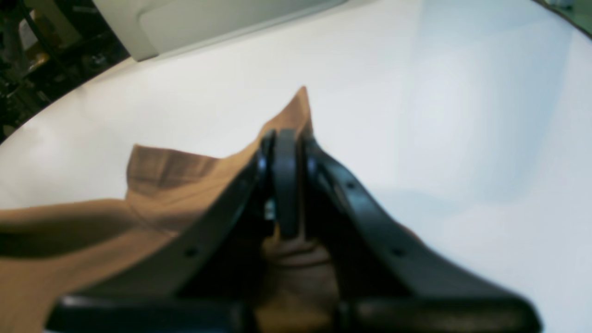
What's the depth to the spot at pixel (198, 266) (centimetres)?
5.4 cm.
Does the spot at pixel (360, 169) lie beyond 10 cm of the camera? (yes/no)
Yes.
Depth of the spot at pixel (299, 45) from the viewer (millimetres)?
314 mm.
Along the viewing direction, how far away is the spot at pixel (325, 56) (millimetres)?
271 mm.
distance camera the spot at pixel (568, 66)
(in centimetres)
16.7 cm.
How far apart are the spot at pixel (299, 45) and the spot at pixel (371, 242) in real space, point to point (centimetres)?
30.4 cm.
